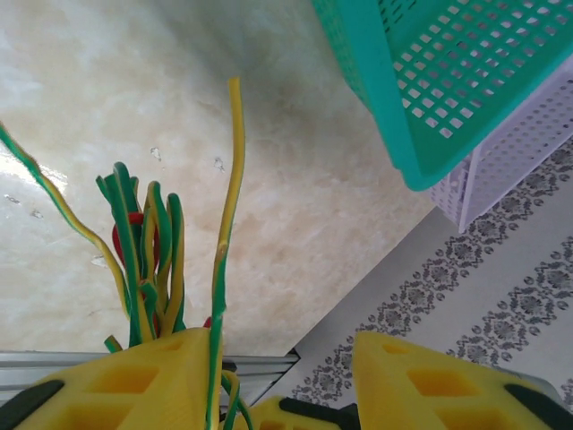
Question: how much the gripper must go left-right, up-down and front-back for touching the teal basket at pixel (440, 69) in m? Reply in plain English.
Answer: 0.125 m to the right, 0.056 m up and 0.233 m forward, gripper frame.

